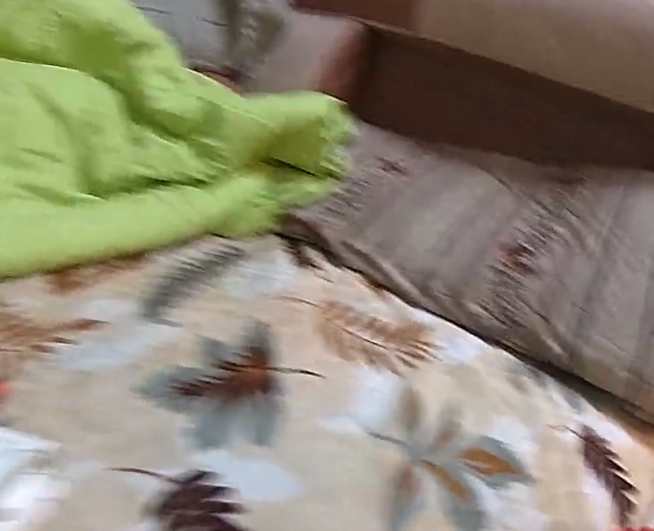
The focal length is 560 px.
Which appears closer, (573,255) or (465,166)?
(573,255)

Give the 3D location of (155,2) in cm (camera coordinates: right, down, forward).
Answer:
(-26.8, -46.5, 85.6)

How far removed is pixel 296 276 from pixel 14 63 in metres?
0.48

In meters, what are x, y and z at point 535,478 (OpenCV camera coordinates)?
(0.174, 0.162, 0.411)

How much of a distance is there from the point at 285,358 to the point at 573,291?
1.114ft

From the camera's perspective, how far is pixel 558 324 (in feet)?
1.91

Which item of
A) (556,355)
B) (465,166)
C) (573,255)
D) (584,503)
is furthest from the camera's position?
(465,166)

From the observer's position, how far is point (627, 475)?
1.502 ft

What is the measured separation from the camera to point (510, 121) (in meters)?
0.85

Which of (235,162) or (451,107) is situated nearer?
(235,162)

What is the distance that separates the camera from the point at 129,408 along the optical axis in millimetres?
388

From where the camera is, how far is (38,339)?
442mm

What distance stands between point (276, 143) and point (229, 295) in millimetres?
251

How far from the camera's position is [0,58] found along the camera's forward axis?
0.64 m

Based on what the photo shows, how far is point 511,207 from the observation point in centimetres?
74.4

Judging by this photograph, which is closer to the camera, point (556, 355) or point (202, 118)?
point (556, 355)

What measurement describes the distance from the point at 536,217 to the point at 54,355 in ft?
1.95

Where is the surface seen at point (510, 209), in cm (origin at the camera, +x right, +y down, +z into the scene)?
(24.8, -8.4, 73.7)

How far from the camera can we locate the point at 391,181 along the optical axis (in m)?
0.81

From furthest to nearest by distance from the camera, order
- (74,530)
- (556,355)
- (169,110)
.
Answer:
(169,110) > (556,355) > (74,530)

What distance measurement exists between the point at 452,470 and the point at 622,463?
20.8 cm

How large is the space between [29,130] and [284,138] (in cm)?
32.6

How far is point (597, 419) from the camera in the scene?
0.52 m
